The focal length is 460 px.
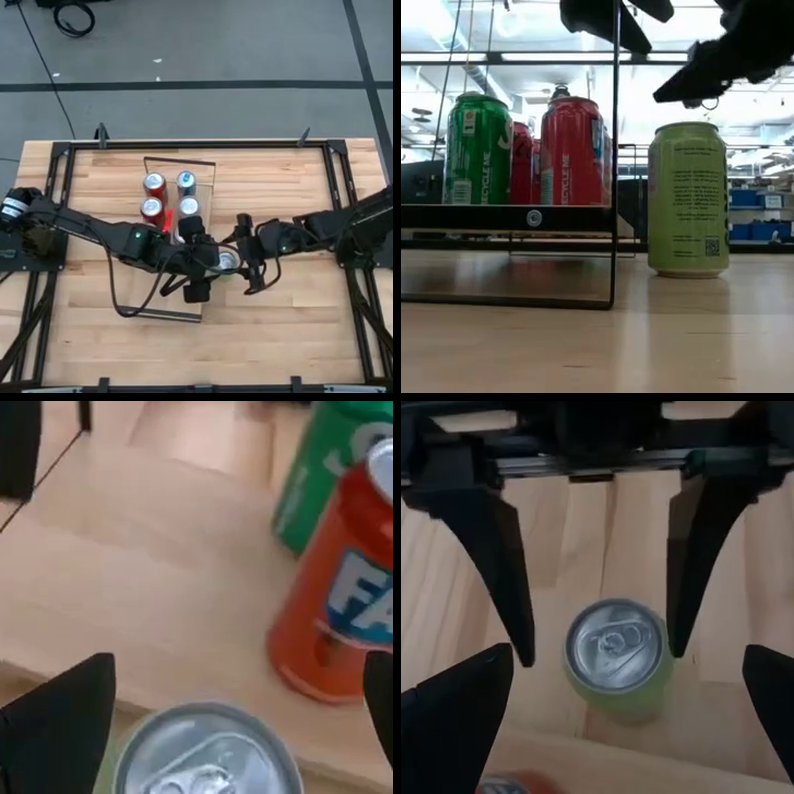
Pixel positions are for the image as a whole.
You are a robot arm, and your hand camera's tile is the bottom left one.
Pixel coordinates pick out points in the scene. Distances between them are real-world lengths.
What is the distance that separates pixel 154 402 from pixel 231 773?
40.6 cm

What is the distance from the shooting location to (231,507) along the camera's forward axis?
31.0cm

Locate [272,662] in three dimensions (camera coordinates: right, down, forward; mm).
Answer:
(39, 33, 234)

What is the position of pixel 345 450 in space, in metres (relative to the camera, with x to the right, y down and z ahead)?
(0.077, -0.076, 0.233)

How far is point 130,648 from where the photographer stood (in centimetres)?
23.3

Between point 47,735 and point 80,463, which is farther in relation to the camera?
point 80,463

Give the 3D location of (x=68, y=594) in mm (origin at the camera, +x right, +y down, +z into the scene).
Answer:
(-69, -2, 247)

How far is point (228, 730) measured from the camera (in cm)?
13.4

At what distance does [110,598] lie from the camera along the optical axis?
0.249m

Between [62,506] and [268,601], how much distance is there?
0.462 feet

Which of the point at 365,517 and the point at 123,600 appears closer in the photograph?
the point at 365,517

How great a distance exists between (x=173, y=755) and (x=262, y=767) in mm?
25

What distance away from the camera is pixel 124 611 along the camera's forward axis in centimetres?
24.6

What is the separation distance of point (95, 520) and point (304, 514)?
0.128 metres

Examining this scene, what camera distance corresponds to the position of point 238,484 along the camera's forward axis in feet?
1.066

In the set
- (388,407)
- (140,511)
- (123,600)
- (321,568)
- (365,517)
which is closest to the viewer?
(365,517)

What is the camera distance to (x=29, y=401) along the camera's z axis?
83 millimetres

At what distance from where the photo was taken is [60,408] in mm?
415

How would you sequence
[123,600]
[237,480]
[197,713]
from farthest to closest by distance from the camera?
[237,480]
[123,600]
[197,713]

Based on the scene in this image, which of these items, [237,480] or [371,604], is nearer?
[371,604]

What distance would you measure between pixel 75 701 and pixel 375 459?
13.3cm

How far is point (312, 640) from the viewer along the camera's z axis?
201mm

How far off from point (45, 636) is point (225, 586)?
10.4cm
